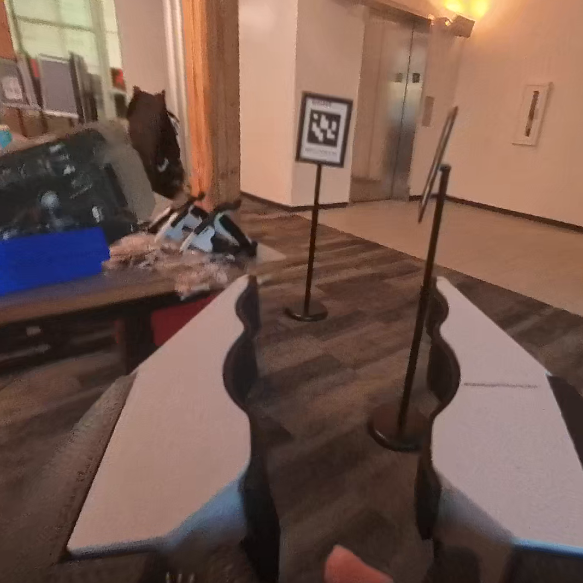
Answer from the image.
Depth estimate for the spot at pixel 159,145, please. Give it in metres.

2.602

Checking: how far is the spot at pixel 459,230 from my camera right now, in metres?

4.669

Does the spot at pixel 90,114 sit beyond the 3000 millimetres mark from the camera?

No

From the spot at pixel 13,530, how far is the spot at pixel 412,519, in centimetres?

142.1

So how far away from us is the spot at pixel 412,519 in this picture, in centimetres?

125.5

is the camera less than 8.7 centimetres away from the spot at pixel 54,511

Yes

